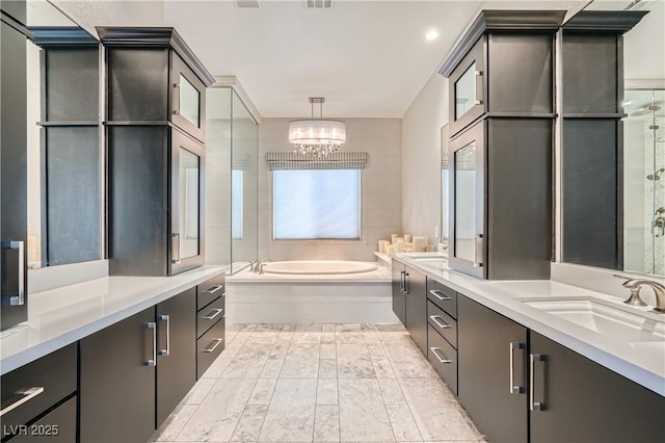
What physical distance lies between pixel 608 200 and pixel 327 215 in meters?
4.21

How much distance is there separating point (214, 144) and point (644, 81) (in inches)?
137

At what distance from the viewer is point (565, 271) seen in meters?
1.79

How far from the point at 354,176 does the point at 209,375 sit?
3749 mm

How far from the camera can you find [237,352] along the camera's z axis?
10.1ft

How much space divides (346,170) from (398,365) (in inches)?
134

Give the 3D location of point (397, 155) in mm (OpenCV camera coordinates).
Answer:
(1021, -1037, 5562)

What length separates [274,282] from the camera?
3869mm

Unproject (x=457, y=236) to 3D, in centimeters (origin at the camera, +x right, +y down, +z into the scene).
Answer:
(83, 10, 236)

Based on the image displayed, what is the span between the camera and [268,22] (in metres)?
2.87

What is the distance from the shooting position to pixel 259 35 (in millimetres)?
3076

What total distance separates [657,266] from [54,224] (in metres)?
2.61

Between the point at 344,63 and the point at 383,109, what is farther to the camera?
the point at 383,109

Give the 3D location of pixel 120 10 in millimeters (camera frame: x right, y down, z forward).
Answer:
(-1390, -1376, 2314)

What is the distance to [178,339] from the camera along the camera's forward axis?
179 cm

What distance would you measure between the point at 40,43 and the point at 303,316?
3.09m

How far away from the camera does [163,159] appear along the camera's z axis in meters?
2.05

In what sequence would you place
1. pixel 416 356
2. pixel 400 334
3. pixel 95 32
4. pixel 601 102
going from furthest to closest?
1. pixel 400 334
2. pixel 416 356
3. pixel 95 32
4. pixel 601 102

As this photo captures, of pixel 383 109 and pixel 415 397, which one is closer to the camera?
pixel 415 397

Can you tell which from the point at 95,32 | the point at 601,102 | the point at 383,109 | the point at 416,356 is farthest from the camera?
the point at 383,109

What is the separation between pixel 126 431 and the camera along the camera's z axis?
1357 millimetres

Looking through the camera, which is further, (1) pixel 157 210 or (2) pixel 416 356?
(2) pixel 416 356

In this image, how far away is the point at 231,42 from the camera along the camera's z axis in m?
3.19
